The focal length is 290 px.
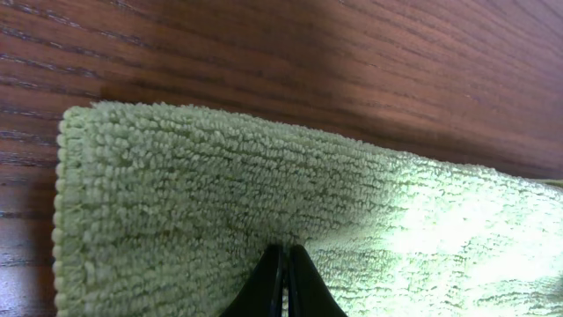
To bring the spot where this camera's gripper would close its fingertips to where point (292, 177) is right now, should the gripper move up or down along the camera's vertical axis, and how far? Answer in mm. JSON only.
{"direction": "up", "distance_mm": 28}

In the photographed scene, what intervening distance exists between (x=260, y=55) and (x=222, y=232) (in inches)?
2.23

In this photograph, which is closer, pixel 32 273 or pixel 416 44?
pixel 32 273

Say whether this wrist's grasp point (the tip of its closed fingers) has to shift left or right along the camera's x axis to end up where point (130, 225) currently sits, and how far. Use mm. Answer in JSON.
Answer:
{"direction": "left", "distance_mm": 39}

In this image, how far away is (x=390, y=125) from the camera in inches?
4.74

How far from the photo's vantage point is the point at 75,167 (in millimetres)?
66

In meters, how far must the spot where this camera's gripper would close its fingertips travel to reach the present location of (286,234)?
0.009

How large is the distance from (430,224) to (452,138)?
46 mm

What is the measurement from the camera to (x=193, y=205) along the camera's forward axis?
81 mm

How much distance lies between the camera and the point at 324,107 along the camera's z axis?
0.340ft

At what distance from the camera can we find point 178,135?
0.07 metres

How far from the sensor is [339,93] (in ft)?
0.35

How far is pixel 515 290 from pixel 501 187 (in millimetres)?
73

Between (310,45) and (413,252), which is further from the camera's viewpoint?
(413,252)

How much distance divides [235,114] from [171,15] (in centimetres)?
3.2

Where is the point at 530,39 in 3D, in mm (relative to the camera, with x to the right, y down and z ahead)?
(149, -72, 171)

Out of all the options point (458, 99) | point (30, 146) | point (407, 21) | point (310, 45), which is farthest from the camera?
point (458, 99)

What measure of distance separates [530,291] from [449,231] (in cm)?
9.7

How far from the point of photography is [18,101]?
0.06 metres

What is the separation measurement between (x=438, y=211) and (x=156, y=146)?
12.0 centimetres

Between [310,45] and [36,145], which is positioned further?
[310,45]

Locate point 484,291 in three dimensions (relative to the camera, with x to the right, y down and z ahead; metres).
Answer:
(0.112, 0.074, 0.158)

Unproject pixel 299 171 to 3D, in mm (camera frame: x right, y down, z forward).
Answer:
(5, 4, 93)

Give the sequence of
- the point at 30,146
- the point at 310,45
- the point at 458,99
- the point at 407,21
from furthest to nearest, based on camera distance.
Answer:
the point at 458,99, the point at 407,21, the point at 310,45, the point at 30,146

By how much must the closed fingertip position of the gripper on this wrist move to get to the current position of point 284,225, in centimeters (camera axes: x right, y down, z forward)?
(0.1, -1.1, 0.0)

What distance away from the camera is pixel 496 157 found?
164 mm

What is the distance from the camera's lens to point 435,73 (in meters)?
0.13
